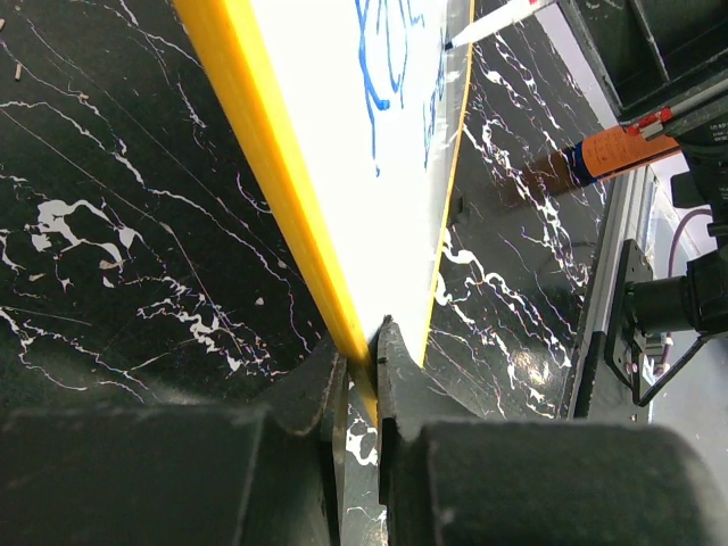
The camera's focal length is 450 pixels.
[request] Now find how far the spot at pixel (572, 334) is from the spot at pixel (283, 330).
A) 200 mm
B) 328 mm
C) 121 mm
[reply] B
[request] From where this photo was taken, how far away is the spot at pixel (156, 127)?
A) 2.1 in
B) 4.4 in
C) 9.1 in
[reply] C
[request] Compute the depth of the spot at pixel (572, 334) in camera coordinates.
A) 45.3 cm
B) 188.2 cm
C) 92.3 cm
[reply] A
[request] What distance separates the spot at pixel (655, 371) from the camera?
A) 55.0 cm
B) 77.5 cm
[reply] A
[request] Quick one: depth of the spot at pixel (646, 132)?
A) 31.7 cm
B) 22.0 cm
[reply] B
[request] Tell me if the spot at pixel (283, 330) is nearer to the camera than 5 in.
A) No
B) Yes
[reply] A
